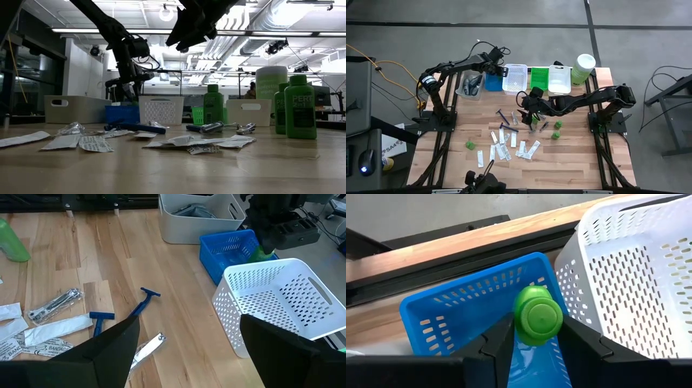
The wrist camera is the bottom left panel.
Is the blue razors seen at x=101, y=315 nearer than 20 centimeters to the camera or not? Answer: No.
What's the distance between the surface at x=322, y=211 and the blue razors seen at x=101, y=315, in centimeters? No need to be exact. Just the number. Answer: 346
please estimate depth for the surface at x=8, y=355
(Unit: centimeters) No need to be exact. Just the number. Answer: 24
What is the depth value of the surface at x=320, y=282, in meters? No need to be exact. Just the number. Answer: 0.32
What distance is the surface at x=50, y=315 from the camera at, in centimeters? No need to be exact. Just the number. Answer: 28
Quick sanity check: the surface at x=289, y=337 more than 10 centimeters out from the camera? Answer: No.
